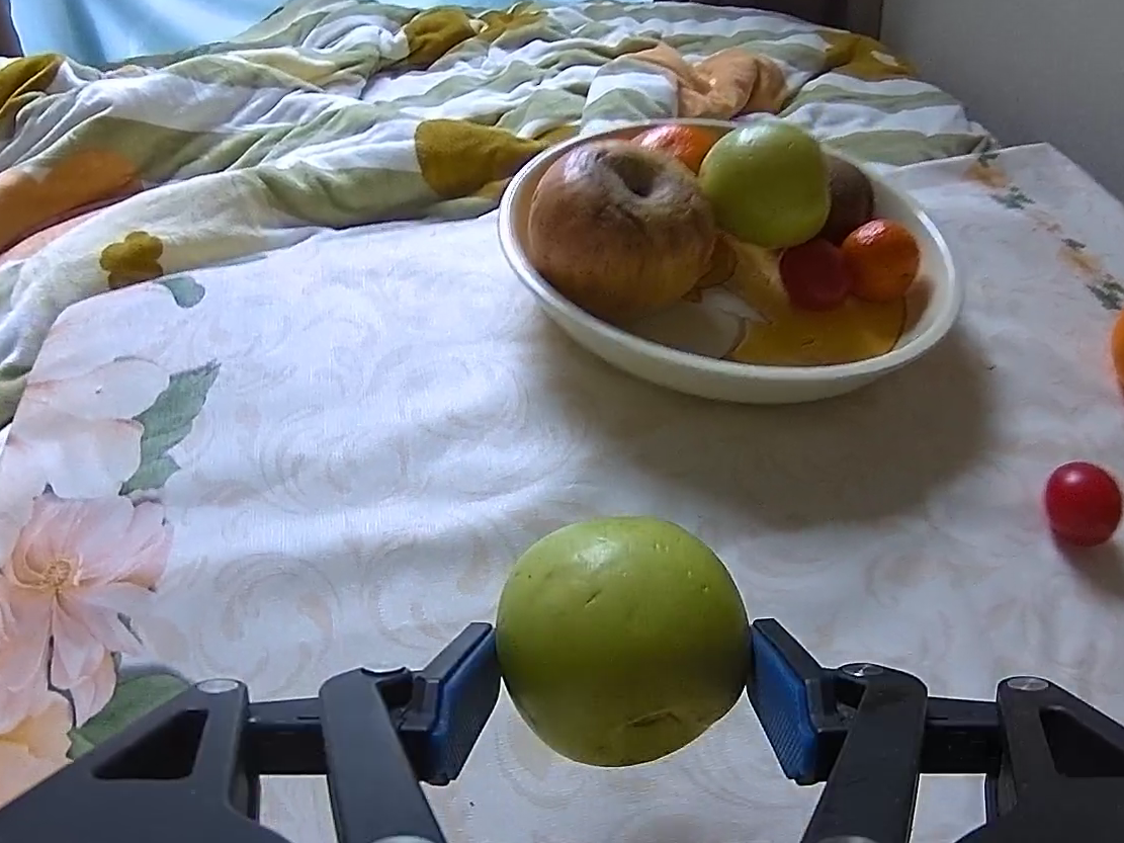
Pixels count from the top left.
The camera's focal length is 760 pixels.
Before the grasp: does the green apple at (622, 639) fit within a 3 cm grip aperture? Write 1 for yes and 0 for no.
0
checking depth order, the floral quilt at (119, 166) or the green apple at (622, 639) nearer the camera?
the green apple
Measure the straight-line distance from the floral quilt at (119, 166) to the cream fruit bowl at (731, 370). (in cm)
76.8 cm
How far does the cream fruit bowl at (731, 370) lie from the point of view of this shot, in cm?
23.5 cm
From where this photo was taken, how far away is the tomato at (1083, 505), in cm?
23.1 cm
